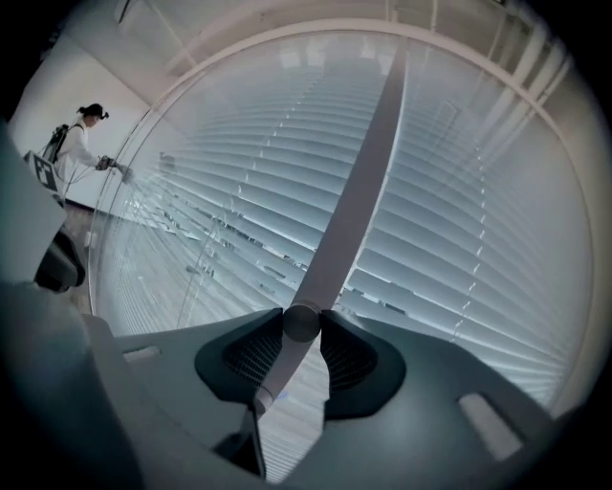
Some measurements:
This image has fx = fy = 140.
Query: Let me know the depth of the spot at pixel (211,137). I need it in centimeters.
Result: It's 27.3cm away.
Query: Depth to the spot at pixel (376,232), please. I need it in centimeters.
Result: Depth: 15.3cm.
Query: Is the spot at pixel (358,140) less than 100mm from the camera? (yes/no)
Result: No
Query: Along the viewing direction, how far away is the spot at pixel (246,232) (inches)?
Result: 7.8in or so.
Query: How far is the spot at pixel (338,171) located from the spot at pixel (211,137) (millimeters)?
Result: I'd say 332mm.
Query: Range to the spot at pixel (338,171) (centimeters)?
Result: I'd say 18.2cm.
